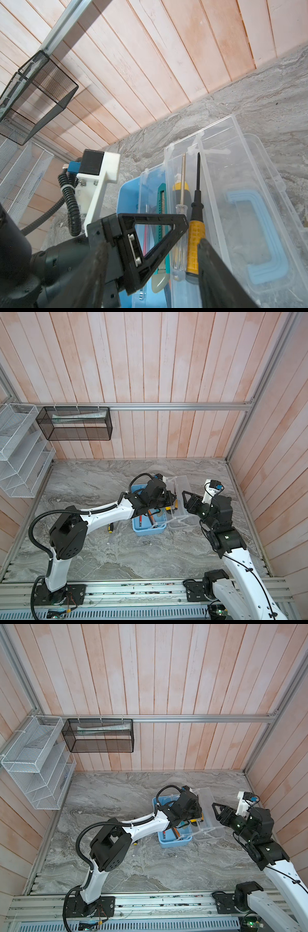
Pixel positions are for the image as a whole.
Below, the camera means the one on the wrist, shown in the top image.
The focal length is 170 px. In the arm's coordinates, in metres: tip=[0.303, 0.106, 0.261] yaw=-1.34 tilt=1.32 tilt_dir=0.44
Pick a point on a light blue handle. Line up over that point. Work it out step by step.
Light blue handle: pixel (273, 240)
Going straight down, the gripper lands at: (261, 297)
Gap right in the image ~ 0.044 m
Gap up in the image ~ 0.060 m
Image right, in the arm's axes = (cos(yaw), sin(yaw)) = (cos(-1.34), sin(-1.34)) = (0.229, -0.973)
Image up, in the arm's axes = (-sin(yaw), cos(yaw)) = (0.973, 0.229)
Move = gap right * image right + gap up * image up = 0.044 * (0.229, -0.973) + 0.060 * (0.973, 0.229) = (0.068, -0.029) m
New position = tip + move = (0.303, 0.106) + (0.068, -0.029) = (0.371, 0.077) m
Length of the move = sqrt(0.068**2 + (-0.029)**2) = 0.074 m
Lined up before the move (within 0.02 m)? 0.074 >= 0.02, so no
